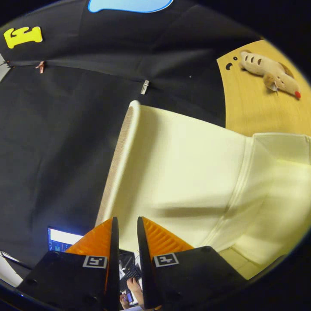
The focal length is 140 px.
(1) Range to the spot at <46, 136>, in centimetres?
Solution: 59.7 centimetres
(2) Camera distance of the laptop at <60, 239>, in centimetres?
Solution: 47.3 centimetres
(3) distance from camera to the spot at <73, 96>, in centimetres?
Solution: 64.0 centimetres
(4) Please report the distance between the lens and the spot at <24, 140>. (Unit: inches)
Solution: 21.8 inches
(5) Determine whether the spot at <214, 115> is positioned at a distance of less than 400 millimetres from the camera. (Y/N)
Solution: N
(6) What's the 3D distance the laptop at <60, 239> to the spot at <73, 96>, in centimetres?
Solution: 91.0 centimetres
